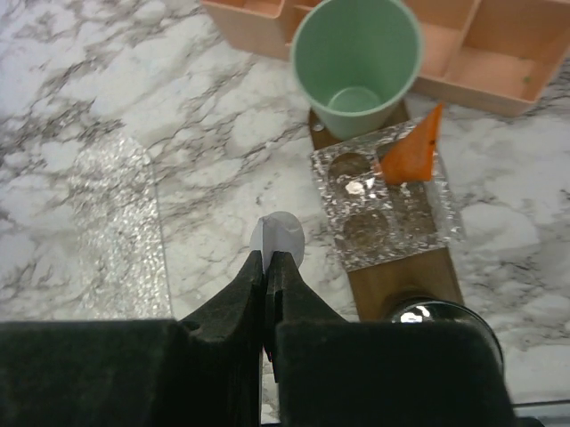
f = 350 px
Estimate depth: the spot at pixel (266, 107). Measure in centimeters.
40.3 cm
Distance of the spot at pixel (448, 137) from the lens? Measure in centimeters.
36.5 cm
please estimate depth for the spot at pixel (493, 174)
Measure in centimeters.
35.6 cm
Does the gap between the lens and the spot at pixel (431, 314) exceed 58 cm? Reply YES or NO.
NO
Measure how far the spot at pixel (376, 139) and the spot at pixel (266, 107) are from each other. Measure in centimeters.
17.3 cm
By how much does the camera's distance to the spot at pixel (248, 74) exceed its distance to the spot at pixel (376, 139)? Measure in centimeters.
13.7 cm
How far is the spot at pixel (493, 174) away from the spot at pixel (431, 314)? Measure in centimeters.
17.8 cm
